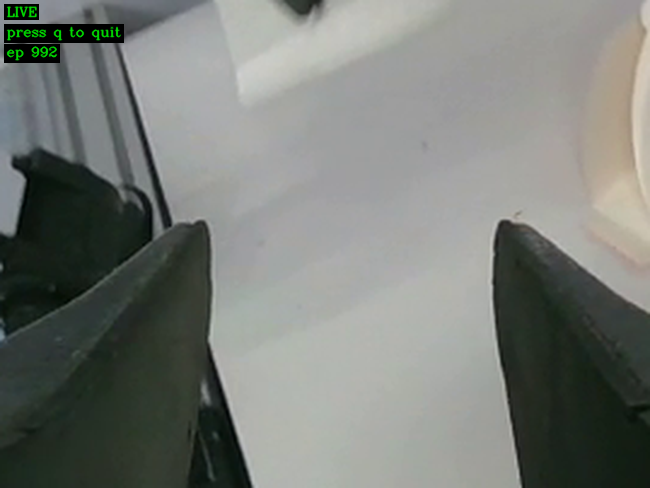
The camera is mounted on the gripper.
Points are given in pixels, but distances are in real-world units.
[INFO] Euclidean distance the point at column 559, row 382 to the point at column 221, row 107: 58.4 cm
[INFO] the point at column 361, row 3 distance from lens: 15.2 cm
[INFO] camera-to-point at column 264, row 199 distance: 61.1 cm
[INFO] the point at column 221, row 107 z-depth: 66.5 cm
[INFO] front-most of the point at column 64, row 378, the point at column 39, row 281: the point at column 64, row 378
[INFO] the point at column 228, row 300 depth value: 58.0 cm
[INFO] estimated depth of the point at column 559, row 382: 10.0 cm
